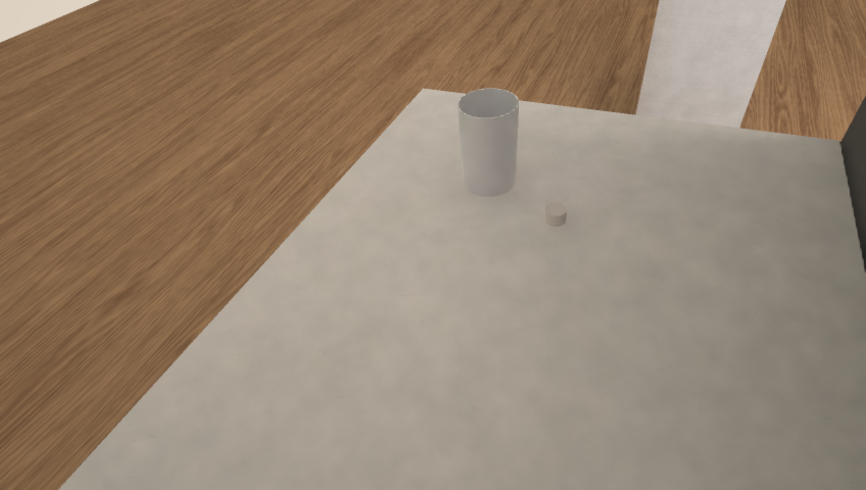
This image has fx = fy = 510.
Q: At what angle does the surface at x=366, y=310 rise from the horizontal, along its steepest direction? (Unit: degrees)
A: 0
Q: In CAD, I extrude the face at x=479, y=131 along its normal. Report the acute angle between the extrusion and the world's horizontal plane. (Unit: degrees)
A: 1
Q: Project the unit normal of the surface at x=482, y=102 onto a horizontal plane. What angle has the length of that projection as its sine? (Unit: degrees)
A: 90
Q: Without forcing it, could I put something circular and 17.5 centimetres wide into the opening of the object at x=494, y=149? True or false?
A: false
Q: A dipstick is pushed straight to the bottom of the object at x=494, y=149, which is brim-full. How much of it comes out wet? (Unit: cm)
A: 13.5
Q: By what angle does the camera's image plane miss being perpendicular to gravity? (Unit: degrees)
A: 47
